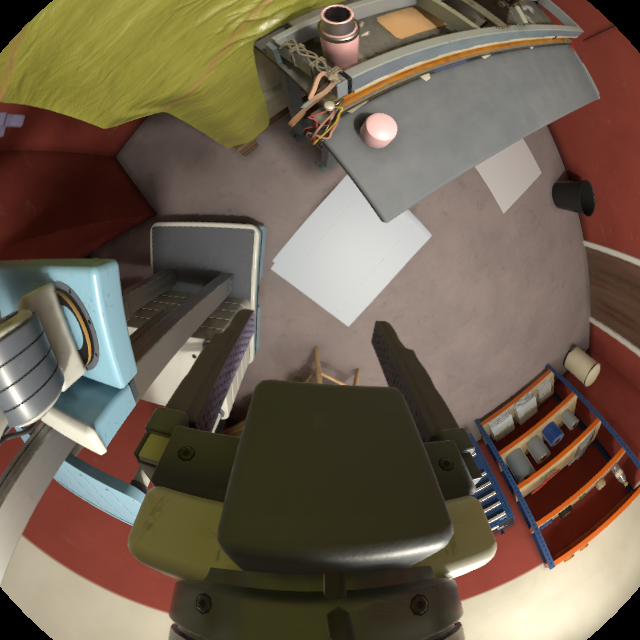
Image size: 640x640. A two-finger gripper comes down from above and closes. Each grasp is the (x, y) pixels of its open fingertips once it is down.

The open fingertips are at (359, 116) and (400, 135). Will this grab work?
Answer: Yes

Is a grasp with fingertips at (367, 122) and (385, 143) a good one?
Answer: No

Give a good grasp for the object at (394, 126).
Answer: [[360, 119], [395, 144]]

